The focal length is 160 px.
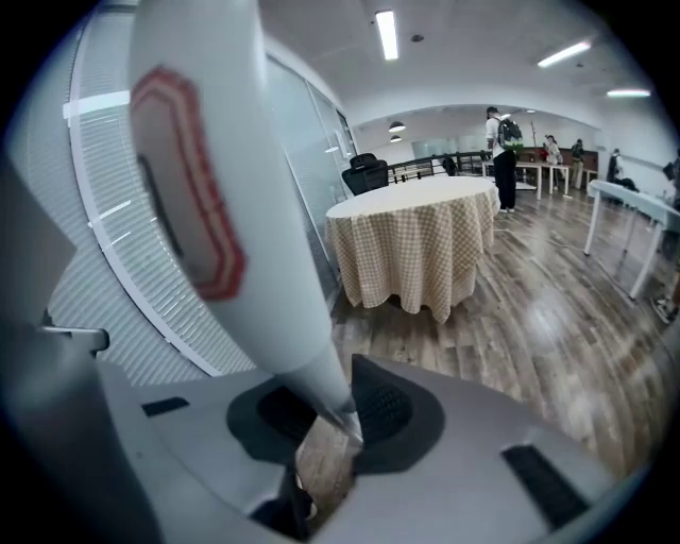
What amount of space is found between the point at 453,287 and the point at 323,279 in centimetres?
93.6

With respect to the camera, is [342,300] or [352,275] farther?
[342,300]

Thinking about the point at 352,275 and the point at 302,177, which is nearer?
the point at 352,275

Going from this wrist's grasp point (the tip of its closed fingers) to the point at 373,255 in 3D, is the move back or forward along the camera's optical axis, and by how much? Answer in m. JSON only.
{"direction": "forward", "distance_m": 0.552}

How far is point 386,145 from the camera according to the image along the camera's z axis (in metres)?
3.959

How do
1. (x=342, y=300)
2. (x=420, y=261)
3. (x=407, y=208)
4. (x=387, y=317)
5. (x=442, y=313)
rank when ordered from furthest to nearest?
(x=342, y=300)
(x=387, y=317)
(x=442, y=313)
(x=420, y=261)
(x=407, y=208)

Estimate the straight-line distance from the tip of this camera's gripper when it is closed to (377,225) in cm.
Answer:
55.6

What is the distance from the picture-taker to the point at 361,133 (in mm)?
3502

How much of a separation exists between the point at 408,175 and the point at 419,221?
350.1 centimetres

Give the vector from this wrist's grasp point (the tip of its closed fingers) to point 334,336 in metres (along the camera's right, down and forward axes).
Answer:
(-0.037, 0.366, 0.966)

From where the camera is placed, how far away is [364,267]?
0.702 metres

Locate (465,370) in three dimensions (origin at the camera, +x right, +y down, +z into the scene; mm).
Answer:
(610, 461, 599)

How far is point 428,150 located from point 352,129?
2354 mm

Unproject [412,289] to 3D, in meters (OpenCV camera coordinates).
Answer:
(0.305, 0.058, 0.645)

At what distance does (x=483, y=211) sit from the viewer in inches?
18.92

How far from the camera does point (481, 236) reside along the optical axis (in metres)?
0.509

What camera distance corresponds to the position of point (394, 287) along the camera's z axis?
735 mm

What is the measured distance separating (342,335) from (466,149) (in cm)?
547.1

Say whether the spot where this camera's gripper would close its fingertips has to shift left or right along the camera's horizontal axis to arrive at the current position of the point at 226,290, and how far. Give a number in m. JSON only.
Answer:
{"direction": "left", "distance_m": 0.022}

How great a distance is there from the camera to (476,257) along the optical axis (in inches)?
21.03

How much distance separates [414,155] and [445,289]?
5.344m

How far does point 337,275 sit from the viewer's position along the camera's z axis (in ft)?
4.865

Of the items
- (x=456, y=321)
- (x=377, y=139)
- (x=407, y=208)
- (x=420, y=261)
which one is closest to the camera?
(x=407, y=208)

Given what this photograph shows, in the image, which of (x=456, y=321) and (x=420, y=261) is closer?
(x=420, y=261)

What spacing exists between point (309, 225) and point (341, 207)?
12.73 inches

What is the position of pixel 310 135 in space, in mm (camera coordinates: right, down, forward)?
(-288, -1359, 1253)

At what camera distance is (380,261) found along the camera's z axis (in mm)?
668
